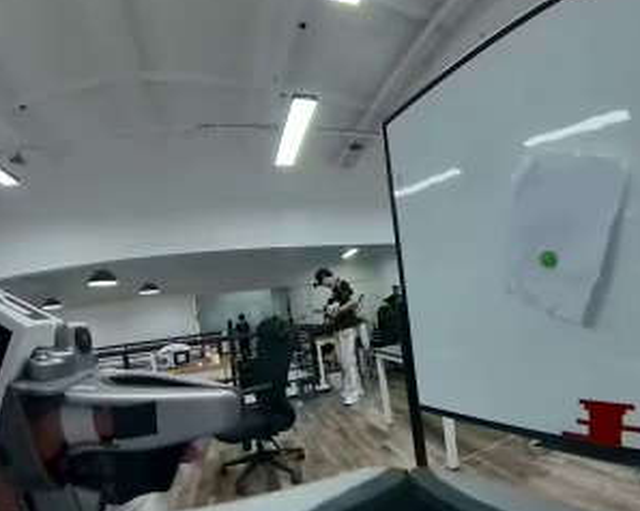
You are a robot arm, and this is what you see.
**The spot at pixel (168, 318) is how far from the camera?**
5.51 meters

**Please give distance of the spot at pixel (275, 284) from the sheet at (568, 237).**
5.16 meters

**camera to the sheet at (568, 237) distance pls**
0.47 meters

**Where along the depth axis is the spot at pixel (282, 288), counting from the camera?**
5.54 meters

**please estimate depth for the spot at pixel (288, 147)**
3.30 meters

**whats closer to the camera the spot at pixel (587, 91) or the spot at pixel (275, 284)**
The spot at pixel (587, 91)

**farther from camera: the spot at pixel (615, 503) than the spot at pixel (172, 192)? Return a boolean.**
False

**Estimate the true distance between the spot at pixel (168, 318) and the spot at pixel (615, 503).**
6.17 meters

